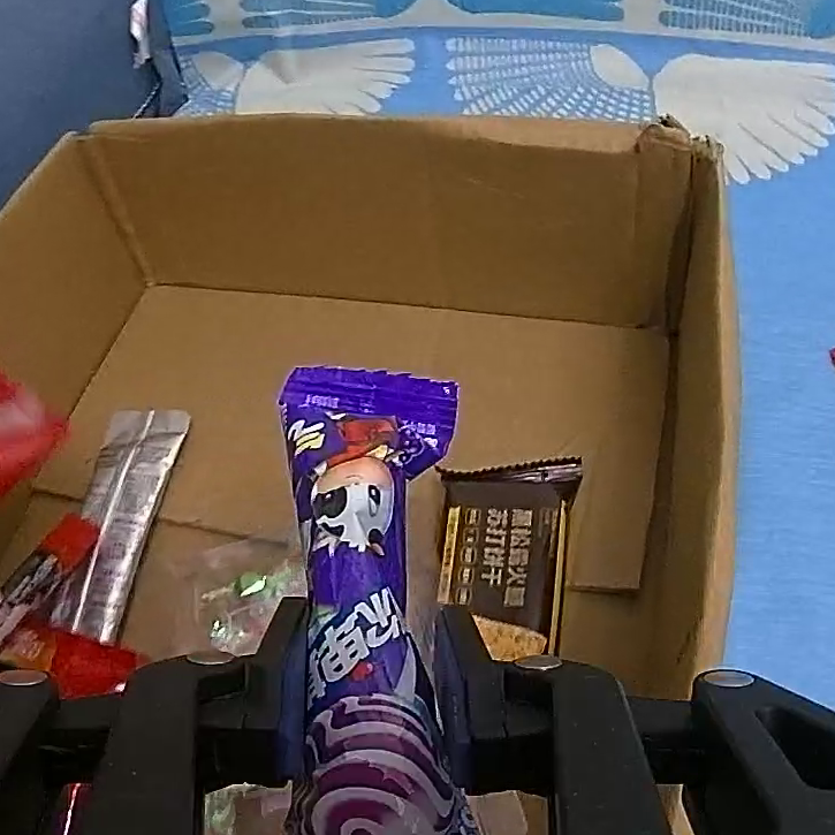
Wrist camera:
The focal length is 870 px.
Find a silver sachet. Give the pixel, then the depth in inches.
(x=130, y=514), 13.4 inches
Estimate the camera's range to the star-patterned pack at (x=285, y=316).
I can't answer that: there isn't a star-patterned pack in the photo.
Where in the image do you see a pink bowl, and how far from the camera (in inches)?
I don't see the pink bowl anywhere in the frame.
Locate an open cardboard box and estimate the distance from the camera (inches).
(x=386, y=203), 14.1 inches
